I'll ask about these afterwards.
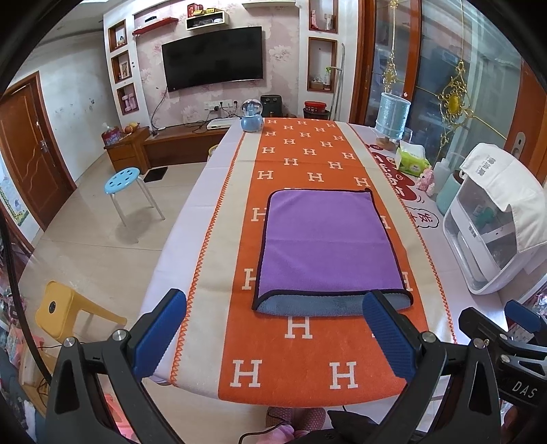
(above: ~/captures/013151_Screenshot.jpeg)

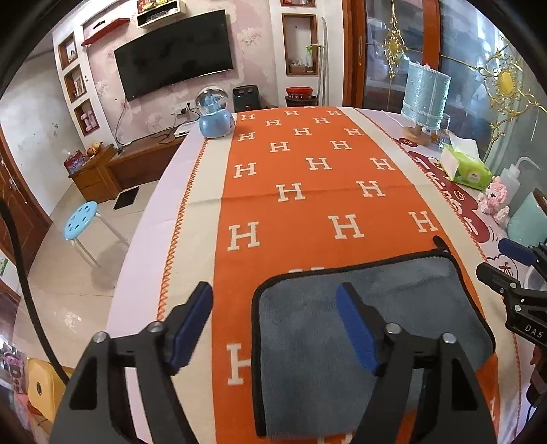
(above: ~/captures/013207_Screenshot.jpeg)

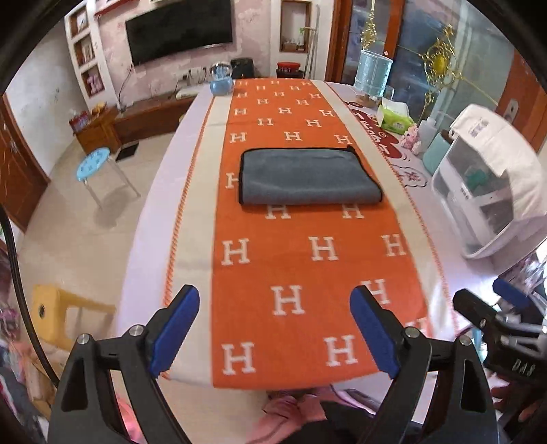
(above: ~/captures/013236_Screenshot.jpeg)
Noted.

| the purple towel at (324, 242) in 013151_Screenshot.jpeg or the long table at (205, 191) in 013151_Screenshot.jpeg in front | The purple towel |
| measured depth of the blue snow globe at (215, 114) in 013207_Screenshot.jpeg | 0.50 meters |
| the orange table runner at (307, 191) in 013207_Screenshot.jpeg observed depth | 0.35 meters |
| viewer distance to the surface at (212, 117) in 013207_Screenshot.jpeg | 0.50 meters |
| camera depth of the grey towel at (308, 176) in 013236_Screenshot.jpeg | 0.43 meters |
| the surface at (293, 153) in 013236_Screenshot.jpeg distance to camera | 0.49 meters |
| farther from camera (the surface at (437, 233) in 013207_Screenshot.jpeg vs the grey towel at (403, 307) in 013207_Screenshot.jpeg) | The surface at (437, 233) in 013207_Screenshot.jpeg |
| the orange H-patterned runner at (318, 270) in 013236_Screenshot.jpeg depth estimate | 0.34 meters |
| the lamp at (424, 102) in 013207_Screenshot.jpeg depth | 0.38 meters |
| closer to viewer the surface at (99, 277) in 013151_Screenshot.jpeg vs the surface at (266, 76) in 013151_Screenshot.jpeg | The surface at (99, 277) in 013151_Screenshot.jpeg |
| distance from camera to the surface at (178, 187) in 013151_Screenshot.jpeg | 1.89 meters |
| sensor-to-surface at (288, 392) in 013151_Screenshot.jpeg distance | 0.24 meters |
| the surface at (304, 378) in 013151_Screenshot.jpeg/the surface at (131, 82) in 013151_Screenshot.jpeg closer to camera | The surface at (304, 378) in 013151_Screenshot.jpeg |
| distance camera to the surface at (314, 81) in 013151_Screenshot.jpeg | 1.78 meters |
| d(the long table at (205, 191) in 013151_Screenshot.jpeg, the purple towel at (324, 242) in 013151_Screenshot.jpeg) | 0.36 meters |
